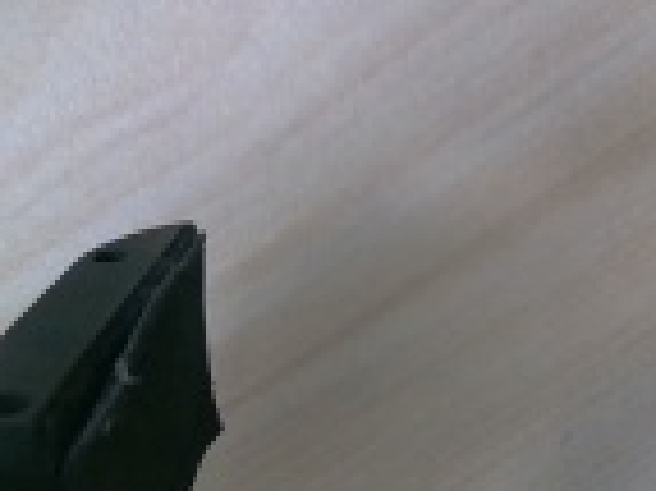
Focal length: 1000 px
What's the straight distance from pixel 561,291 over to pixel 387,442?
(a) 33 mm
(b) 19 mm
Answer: (a)
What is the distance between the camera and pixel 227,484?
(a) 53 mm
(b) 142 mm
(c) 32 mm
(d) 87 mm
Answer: (b)
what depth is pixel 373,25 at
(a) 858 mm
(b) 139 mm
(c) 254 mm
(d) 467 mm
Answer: (b)
